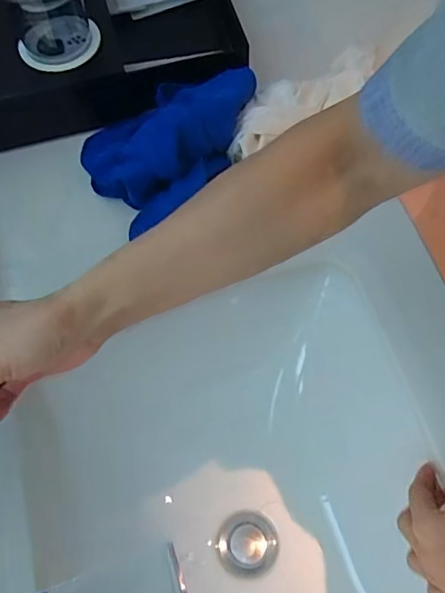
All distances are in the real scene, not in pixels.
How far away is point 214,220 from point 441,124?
13.9 centimetres

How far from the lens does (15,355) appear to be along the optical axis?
1.059ft

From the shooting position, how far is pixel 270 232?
337mm

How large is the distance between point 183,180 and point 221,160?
49 millimetres

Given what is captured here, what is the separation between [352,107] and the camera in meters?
0.316

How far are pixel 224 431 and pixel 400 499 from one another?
0.643 ft

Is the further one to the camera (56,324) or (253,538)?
(253,538)

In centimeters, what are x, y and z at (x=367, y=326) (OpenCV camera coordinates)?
(15.7, 3.2, 55.0)

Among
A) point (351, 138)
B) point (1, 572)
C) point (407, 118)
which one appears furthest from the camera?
point (1, 572)

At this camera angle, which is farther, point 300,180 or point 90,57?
point 90,57

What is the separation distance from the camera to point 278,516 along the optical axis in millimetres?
549

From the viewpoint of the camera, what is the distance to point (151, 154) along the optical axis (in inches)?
18.66

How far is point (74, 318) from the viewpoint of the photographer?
328mm

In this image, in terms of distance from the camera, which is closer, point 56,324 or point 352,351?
point 56,324

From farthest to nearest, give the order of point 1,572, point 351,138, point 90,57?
point 90,57
point 1,572
point 351,138

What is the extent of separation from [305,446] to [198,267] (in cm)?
30.9

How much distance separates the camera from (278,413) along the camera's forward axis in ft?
1.876

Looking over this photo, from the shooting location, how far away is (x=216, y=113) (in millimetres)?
504

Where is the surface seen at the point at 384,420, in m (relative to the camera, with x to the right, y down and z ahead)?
(0.175, 0.134, 0.547)

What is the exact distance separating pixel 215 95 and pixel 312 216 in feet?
0.795

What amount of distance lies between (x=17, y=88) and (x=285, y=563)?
22.16 inches

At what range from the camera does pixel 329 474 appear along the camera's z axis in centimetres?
55.3

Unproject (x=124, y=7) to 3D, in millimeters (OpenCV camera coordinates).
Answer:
(-119, -350, 612)
